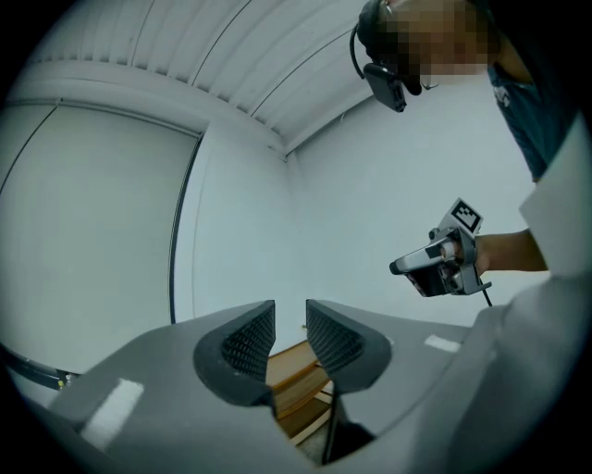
closest to cam between the spot at pixel (283, 146) and the spot at pixel (301, 189)?
Answer:
The spot at pixel (301, 189)
Relative to the camera, is the spot at pixel (243, 157) farther off than the spot at pixel (385, 225)? True or false?
Answer:
True
Pick the nearer of the spot at pixel (346, 257) and the spot at pixel (224, 116).
Answer:
The spot at pixel (346, 257)
How much is the distance from the spot at pixel (385, 225) to the spot at pixel (346, 257), in millimeters?
Answer:
352 mm
What's the spatial distance between the spot at pixel (283, 146) and the spot at pixel (243, 157), in millimeters?
Answer:
625 mm
Depth estimate for the spot at pixel (344, 274), please. I need it in millimeters.
Answer:
981 mm
Measure the straight-line distance from the spot at pixel (301, 189) to the spot at pixel (344, 274). I need it in millimeters.
Answer:
893 mm
